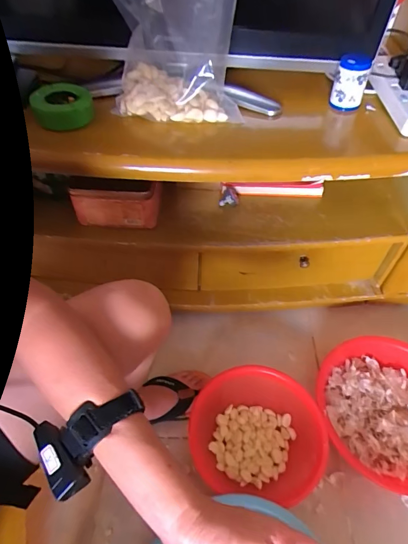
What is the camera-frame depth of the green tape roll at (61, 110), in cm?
63.3
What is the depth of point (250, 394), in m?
0.71
